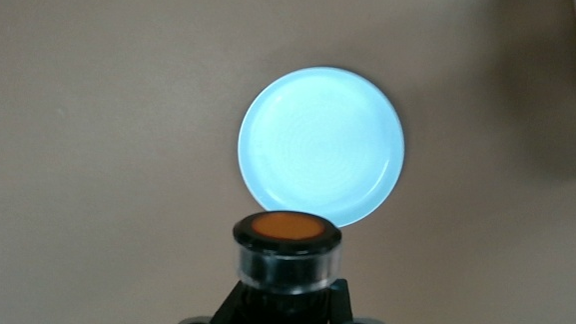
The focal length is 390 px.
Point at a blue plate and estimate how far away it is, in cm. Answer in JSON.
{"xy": [320, 147], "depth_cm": 44.5}
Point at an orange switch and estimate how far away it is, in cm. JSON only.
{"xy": [287, 245], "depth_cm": 11.9}
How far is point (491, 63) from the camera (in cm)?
42.3
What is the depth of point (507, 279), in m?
0.494
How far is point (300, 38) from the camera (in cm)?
42.0
